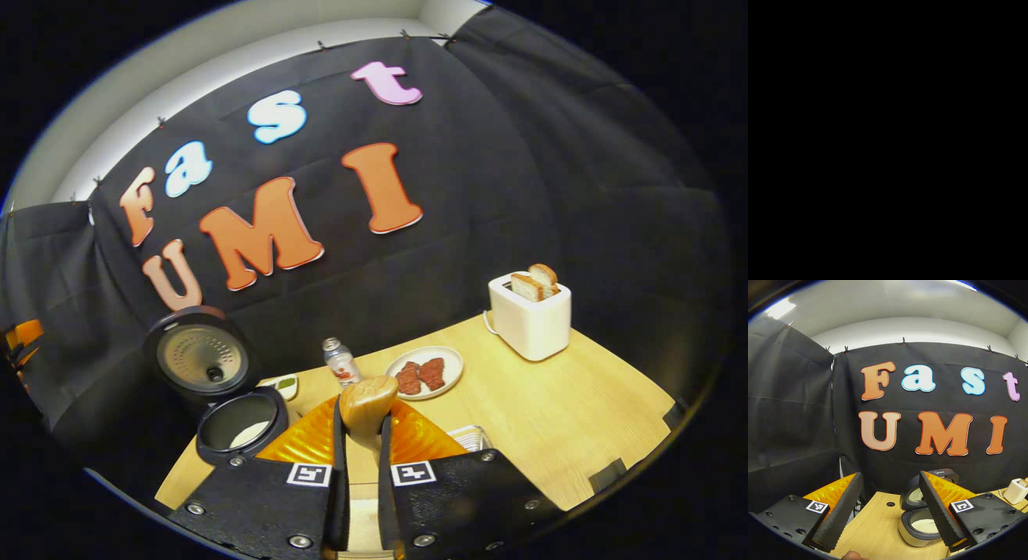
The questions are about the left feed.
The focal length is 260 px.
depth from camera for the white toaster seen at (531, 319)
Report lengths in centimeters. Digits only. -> 41.3
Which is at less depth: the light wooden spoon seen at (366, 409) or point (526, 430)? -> light wooden spoon seen at (366, 409)
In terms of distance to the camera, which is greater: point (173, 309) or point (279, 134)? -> point (173, 309)
